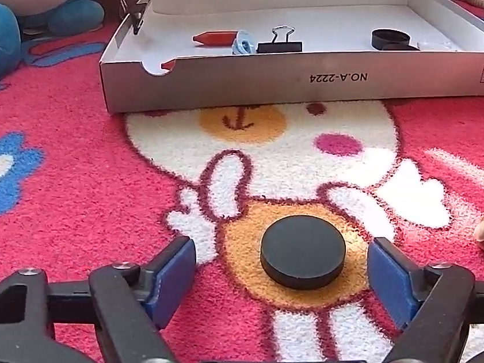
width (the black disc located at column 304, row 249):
3.3 centimetres
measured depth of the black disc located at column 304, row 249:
16.1 centimetres
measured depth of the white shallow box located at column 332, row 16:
42.8 centimetres
